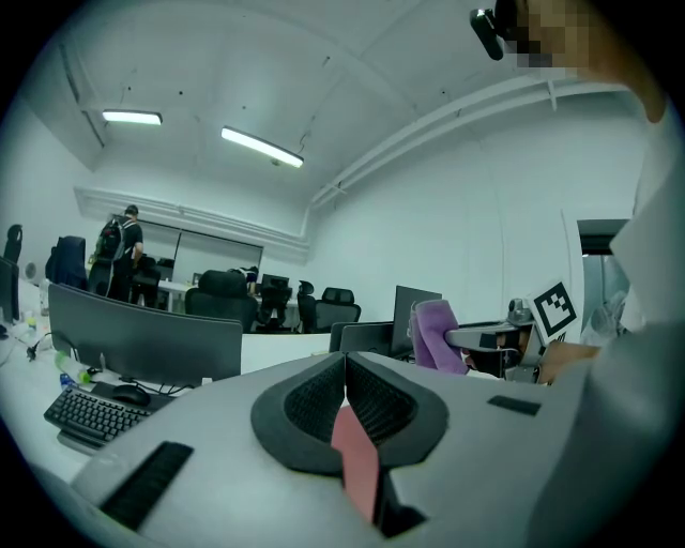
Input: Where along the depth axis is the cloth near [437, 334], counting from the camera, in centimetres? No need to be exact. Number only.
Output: 22
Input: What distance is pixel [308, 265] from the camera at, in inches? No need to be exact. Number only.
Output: 145
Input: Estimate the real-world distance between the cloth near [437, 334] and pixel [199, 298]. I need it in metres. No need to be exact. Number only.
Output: 1.32
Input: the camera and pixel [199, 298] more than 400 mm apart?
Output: Yes.
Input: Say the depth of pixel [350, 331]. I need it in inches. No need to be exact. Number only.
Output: 27
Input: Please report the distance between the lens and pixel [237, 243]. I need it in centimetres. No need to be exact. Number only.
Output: 306
